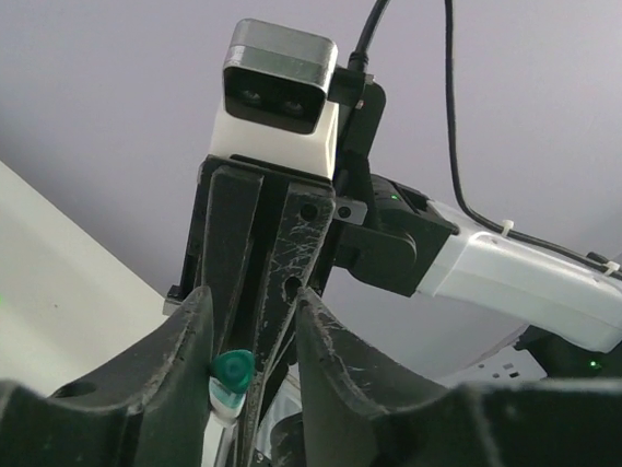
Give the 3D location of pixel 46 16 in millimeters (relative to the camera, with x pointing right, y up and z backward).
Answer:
(-356, 292, -597)

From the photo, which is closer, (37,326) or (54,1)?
(37,326)

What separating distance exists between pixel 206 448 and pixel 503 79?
58.8 cm

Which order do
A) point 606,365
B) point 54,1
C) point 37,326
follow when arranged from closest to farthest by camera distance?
1. point 606,365
2. point 37,326
3. point 54,1

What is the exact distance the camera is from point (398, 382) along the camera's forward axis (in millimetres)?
78

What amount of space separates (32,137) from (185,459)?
2.313 feet

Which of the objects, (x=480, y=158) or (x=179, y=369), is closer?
(x=179, y=369)

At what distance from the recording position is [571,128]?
0.654 metres

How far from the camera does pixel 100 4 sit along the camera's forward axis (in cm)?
59.7

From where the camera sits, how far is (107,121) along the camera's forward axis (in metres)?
0.643

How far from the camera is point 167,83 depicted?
0.633 m

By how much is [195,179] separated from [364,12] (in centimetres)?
31.9

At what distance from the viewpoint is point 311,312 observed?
4.73 inches

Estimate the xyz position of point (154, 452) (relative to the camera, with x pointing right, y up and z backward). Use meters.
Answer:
(-0.020, -0.029, -0.059)

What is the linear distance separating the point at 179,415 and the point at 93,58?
0.665 m

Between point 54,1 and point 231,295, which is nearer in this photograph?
point 231,295

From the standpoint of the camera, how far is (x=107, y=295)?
0.575 metres

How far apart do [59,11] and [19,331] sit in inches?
16.94

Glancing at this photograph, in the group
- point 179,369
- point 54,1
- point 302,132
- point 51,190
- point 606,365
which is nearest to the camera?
point 179,369

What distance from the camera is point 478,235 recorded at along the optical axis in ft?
1.092

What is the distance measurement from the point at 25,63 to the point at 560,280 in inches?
26.93

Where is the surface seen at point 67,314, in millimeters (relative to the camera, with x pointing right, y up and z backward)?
(-274, -91, -499)

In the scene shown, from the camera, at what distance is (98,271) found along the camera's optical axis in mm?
598
